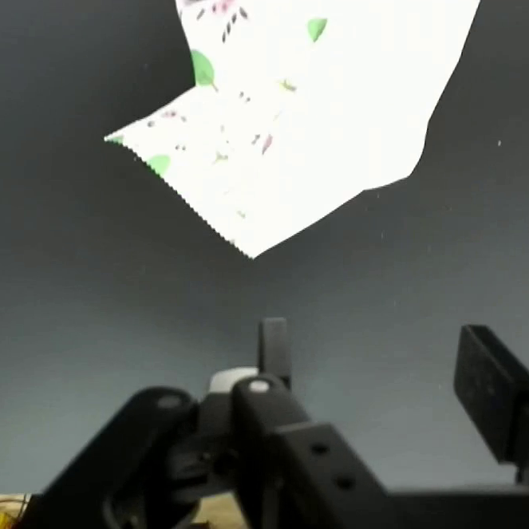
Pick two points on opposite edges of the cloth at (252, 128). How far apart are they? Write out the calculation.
True span ≈ 16.2 cm
Edges: (123, 128), (426, 128)
Span in pixels = 426 - 123 = 303 px
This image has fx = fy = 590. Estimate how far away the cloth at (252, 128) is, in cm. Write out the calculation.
Distance from the camera = focal length · true span / span in pixels = 590 · 16.2 / 303 = 31.5 cm
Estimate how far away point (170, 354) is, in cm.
42.7
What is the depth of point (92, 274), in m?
0.380
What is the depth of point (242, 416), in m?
0.117
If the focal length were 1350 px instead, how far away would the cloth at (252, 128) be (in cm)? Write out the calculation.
Distance from the camera = focal length · true span / span in pixels = 1350 · 16.2 / 303 = 72.2 cm
